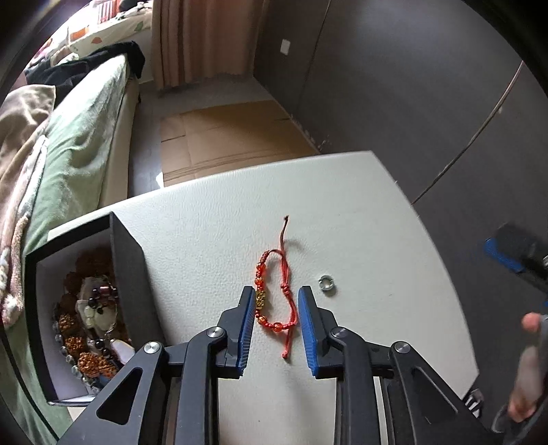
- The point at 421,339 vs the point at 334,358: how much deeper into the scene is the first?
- Looks like 96mm.
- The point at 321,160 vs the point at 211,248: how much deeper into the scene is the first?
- Looks like 67mm.
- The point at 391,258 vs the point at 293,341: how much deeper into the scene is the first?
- Looks like 45mm.
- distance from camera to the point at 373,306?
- It's about 168mm away.
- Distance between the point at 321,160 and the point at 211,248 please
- About 163mm apart.
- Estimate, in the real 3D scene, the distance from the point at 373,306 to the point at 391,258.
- Just about 57mm.
